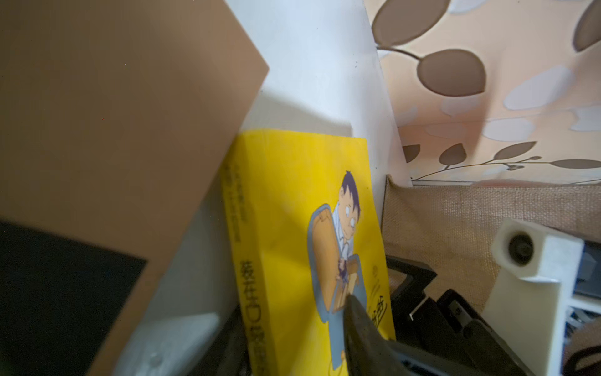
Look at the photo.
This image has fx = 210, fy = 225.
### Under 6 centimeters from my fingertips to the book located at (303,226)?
yes

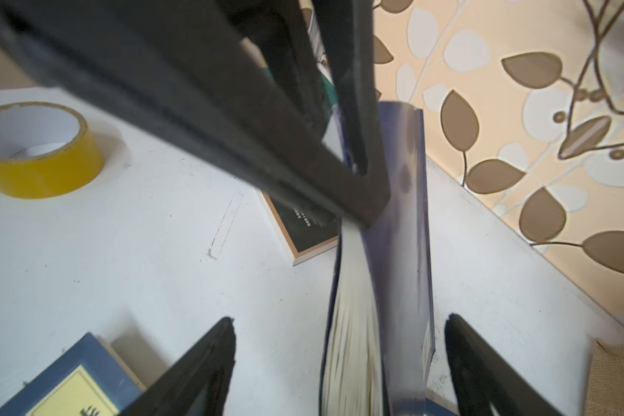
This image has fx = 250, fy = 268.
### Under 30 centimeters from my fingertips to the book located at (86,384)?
yes

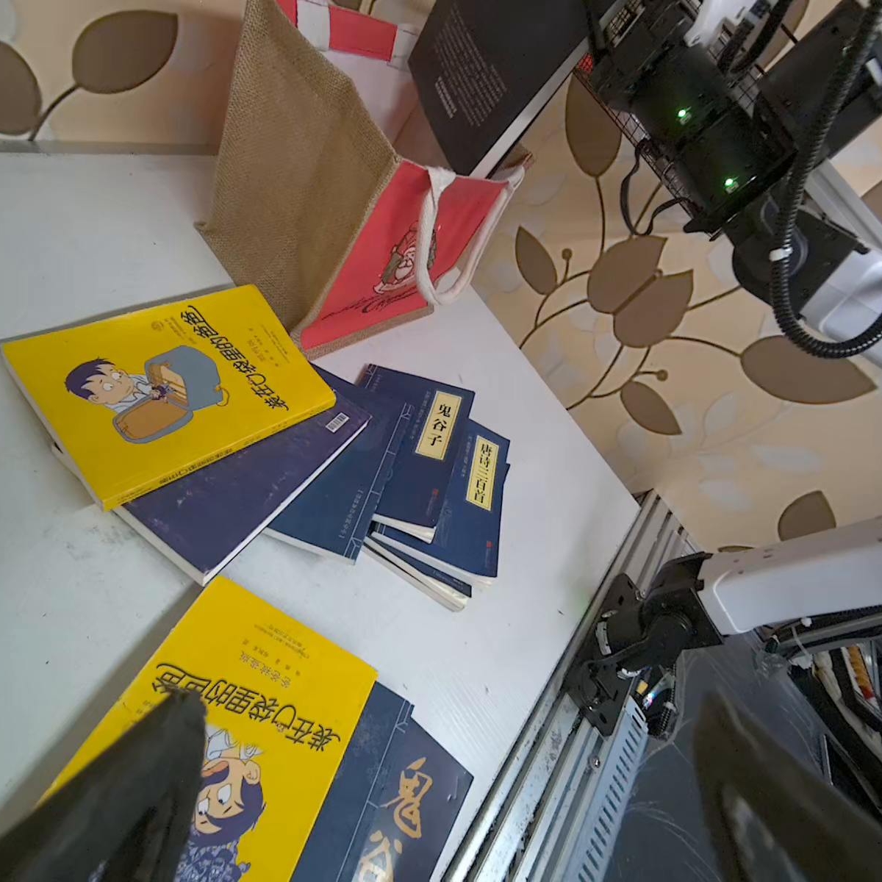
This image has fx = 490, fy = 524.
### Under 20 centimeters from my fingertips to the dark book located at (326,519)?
no

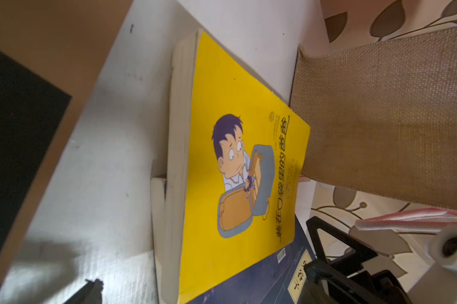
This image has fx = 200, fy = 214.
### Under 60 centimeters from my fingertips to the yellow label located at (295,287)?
yes

